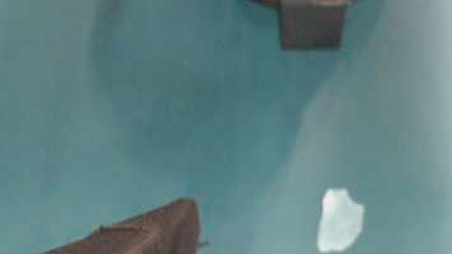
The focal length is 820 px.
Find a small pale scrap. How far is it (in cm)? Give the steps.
Location: (341, 221)
Endpoints: (337, 251), (346, 190)
Apparent size = sqrt((346 - 337)^2 + (251 - 190)^2) = 62 px
Actual size ≈ 1.7 cm
Depth = focal length * actual size / apparent size = 820 * 1.7 / 62 = 22.5 cm
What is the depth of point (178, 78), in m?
0.24
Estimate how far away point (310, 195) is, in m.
0.23
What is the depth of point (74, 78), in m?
0.23
